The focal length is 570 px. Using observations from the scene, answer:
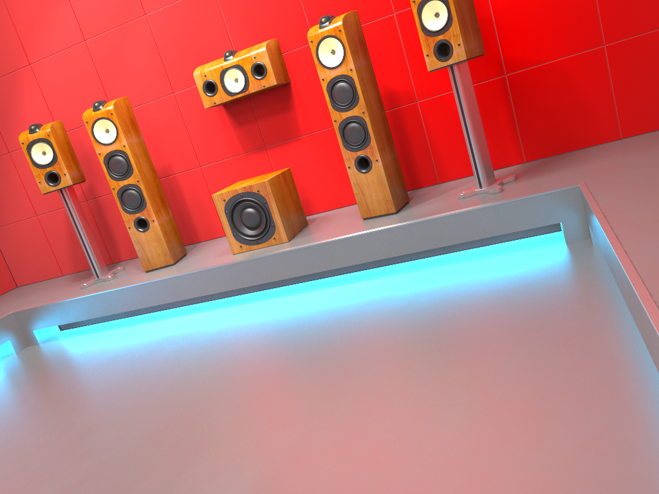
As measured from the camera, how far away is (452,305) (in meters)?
2.28

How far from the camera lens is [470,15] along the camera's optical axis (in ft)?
8.79

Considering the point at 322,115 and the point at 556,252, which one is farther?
the point at 322,115

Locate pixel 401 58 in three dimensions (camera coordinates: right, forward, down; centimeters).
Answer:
(41, 325, -108)

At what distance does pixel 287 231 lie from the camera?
315 centimetres

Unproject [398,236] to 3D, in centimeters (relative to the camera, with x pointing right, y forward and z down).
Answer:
(33, 276, -5)

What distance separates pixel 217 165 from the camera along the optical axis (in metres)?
3.79

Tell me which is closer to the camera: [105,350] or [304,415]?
[304,415]

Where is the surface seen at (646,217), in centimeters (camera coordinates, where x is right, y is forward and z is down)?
(102, 184, -10)

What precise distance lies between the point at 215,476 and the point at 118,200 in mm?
2231

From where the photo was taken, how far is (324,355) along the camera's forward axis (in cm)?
219

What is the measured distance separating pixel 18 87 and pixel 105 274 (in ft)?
4.97

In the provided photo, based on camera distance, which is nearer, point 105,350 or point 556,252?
point 556,252

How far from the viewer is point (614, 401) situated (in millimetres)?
1411

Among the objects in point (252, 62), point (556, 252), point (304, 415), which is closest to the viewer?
point (304, 415)

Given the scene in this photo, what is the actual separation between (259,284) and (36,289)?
2.03m

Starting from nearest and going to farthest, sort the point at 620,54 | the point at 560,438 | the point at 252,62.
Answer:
the point at 560,438, the point at 620,54, the point at 252,62

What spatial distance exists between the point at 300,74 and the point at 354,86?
0.72 meters

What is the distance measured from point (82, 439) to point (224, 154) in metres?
2.10

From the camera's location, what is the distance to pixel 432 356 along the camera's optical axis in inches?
75.6

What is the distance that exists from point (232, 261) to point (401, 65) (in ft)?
4.83

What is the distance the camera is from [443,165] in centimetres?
338

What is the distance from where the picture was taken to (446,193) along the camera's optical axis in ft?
10.2
